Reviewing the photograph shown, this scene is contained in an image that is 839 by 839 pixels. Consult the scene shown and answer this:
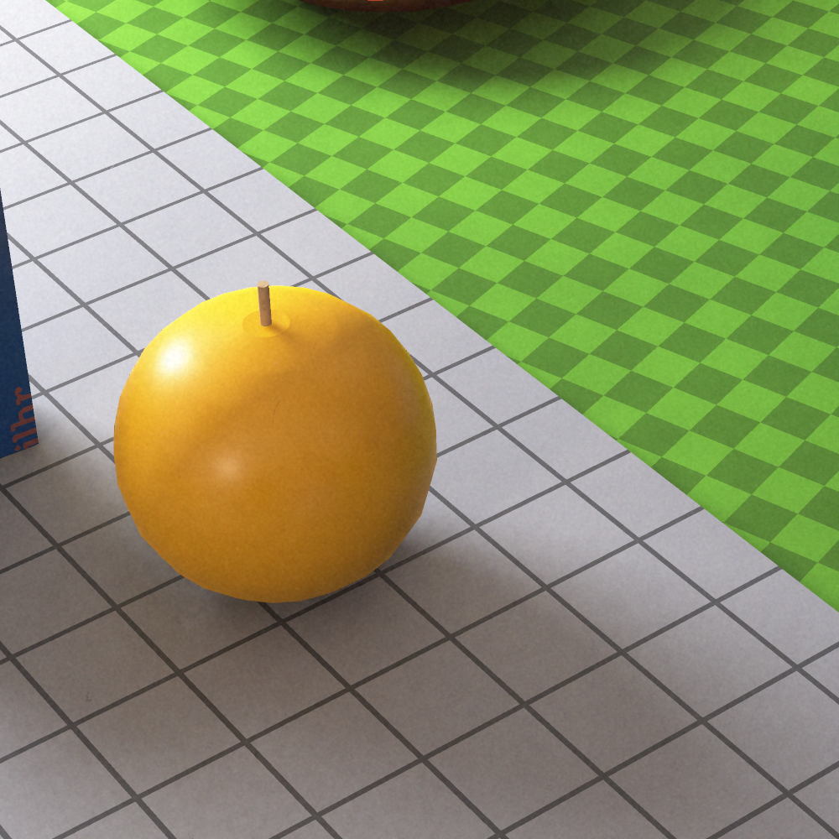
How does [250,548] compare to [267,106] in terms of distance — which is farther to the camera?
[267,106]

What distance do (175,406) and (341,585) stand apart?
55mm

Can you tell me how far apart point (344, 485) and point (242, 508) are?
22 millimetres

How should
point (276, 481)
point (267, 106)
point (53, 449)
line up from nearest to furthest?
point (276, 481)
point (53, 449)
point (267, 106)

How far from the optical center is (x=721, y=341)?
2.200ft

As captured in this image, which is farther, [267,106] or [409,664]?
[267,106]

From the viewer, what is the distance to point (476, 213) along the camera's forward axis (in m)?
0.721

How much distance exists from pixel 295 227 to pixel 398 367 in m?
0.152

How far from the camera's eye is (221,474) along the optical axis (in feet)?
1.808

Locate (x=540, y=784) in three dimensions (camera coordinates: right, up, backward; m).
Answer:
(0.025, -0.075, -0.545)

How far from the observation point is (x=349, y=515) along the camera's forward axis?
55.7cm

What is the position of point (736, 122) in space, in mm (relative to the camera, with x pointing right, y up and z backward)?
(91, 85, -754)

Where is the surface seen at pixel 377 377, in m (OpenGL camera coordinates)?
(-0.009, 0.009, -0.562)

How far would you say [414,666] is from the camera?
1.885 ft

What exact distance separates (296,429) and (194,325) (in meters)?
0.037

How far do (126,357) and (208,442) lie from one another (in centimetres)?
12.2

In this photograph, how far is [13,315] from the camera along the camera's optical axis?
61.5cm

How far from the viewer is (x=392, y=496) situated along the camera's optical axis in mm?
563

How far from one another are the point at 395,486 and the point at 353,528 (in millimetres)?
13

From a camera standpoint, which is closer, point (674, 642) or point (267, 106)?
point (674, 642)

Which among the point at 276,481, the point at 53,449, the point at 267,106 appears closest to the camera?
the point at 276,481

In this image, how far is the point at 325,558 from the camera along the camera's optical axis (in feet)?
1.842

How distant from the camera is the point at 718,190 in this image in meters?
0.726
